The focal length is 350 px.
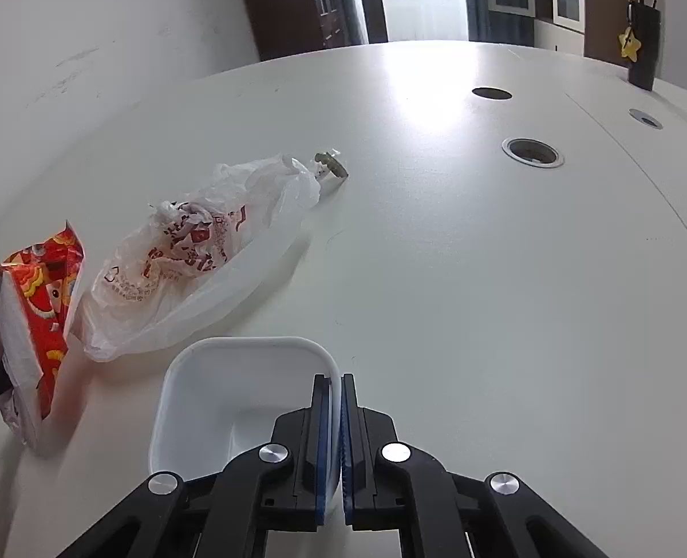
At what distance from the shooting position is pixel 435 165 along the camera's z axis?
295 mm

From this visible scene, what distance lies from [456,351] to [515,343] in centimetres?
3.3

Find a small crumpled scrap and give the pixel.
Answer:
[330,165]

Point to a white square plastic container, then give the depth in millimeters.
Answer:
[236,391], 132 millimeters

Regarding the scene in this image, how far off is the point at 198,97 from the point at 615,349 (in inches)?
33.12

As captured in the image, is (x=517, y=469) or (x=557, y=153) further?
(x=557, y=153)

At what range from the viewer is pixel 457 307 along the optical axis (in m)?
0.190

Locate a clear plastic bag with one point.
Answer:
[196, 259]

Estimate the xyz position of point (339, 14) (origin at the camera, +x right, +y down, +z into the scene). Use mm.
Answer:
(-6, -2075, 2172)

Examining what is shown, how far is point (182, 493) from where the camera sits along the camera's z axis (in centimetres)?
6.2

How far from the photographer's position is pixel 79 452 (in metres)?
0.152

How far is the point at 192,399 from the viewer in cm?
12.5

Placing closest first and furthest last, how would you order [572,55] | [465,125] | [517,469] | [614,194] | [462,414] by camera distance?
[517,469] < [462,414] < [614,194] < [465,125] < [572,55]

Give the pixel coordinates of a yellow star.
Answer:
(627,44)

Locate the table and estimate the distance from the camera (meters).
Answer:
[505,311], 0.183 meters

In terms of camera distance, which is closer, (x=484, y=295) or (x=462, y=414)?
(x=462, y=414)

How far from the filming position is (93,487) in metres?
0.137

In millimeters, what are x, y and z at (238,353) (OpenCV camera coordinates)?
(-39, 28, 126)

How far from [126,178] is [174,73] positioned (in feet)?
3.786

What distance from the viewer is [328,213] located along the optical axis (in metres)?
0.265

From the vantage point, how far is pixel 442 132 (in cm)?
33.9

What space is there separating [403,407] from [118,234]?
0.330m
